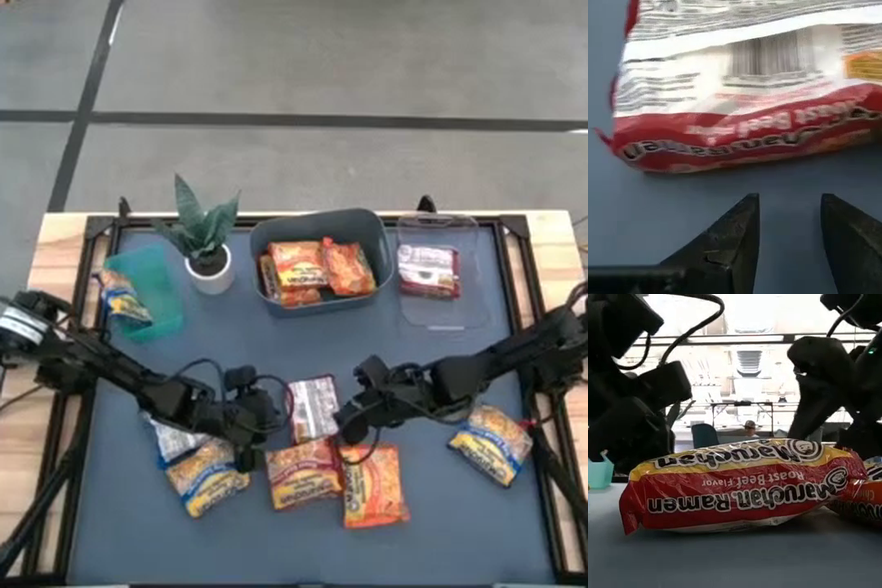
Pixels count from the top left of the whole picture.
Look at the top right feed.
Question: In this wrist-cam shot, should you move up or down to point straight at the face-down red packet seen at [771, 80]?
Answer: To point straight at the face-down red packet seen at [771, 80], the robot's hand shifts in its camera picture up.

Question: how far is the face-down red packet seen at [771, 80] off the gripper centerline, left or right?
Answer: Laterally, the face-down red packet seen at [771, 80] lies away from the gripper tips by 0.8 cm left.

